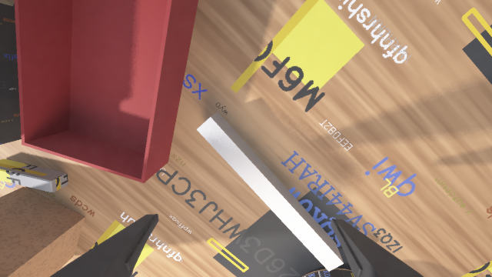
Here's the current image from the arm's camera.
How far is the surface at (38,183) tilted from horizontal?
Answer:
Around 1 degree
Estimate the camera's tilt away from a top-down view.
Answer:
Around 18 degrees
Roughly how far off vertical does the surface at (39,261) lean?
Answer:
Around 0 degrees
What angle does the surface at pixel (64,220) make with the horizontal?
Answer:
Around 90 degrees
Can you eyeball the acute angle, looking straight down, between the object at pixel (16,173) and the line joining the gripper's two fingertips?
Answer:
Around 9 degrees
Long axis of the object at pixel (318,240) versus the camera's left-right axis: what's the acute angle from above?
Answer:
Around 48 degrees
